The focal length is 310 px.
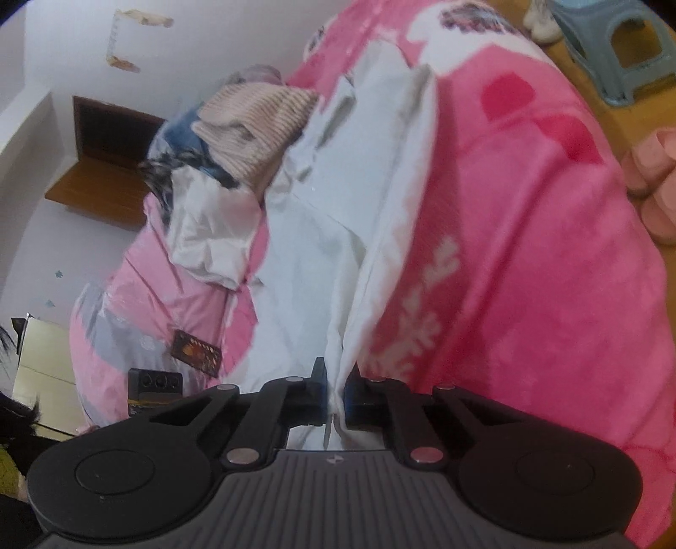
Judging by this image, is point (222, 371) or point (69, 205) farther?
point (69, 205)

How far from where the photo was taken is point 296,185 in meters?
0.490

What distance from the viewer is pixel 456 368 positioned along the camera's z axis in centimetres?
16.0

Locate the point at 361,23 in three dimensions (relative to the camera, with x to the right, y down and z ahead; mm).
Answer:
(52, -544, 478)

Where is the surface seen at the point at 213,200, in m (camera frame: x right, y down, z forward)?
(-0.247, -0.179, 0.589)

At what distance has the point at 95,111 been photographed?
67.92 inches

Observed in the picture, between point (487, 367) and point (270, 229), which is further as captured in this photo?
point (270, 229)

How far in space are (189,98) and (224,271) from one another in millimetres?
534

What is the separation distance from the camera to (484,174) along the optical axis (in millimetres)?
171

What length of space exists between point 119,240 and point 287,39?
2122 mm

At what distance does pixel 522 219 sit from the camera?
0.466ft

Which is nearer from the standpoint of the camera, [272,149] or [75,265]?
[272,149]

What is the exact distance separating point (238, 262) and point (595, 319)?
1.989ft

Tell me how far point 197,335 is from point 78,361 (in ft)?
1.575

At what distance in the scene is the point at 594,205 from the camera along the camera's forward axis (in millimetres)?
120

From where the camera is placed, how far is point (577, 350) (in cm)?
10.9

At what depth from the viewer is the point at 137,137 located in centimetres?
210.2

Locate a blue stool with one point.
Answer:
(613, 47)

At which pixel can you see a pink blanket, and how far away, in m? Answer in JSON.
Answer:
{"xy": [528, 254], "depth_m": 0.138}
